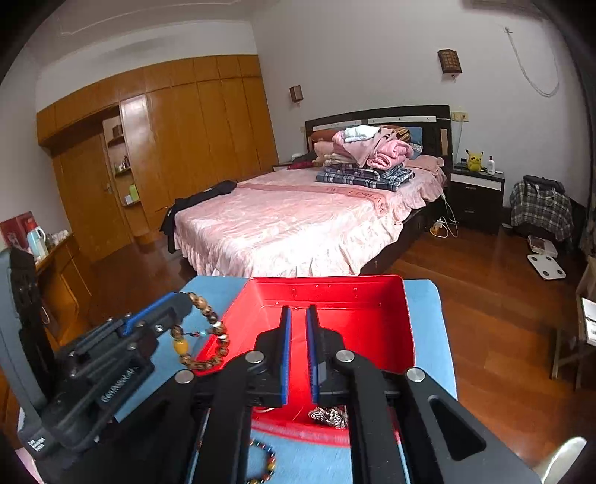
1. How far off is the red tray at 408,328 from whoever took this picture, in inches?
9.0 inches
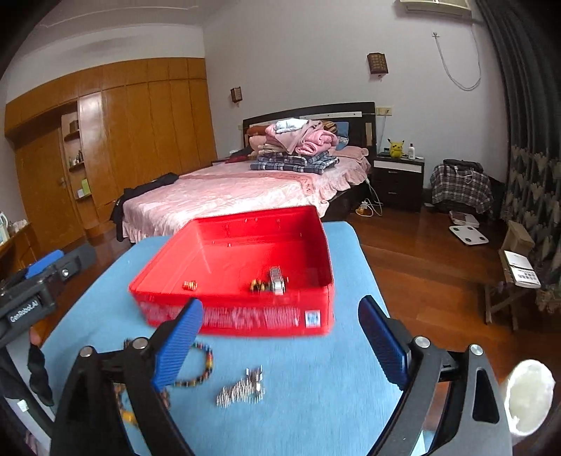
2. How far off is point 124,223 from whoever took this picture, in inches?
59.3 inches
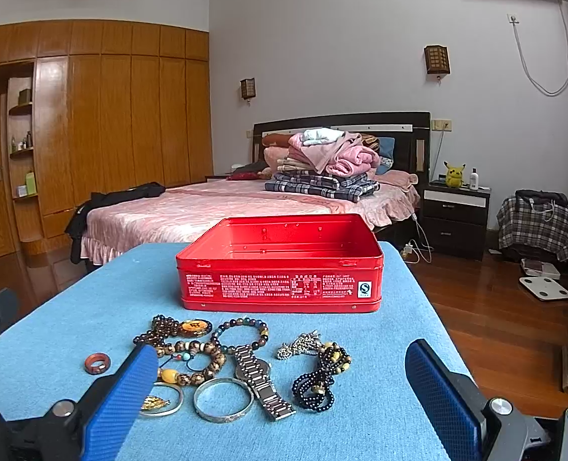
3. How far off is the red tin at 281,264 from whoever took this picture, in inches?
13.2 inches
